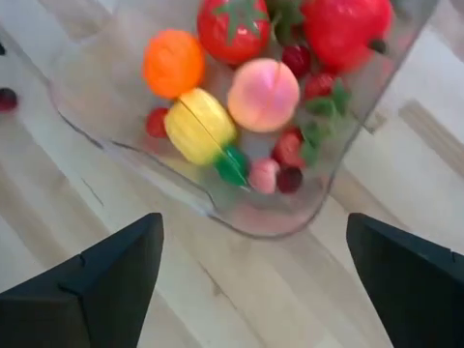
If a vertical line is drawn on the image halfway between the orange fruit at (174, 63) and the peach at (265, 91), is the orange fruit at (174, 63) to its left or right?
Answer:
left
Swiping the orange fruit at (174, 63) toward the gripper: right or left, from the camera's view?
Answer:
right
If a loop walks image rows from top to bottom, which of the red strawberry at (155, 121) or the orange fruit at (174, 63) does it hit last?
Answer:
the red strawberry
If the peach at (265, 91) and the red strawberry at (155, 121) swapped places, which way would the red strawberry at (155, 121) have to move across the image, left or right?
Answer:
right
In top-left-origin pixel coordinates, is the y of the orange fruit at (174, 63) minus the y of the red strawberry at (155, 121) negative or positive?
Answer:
negative
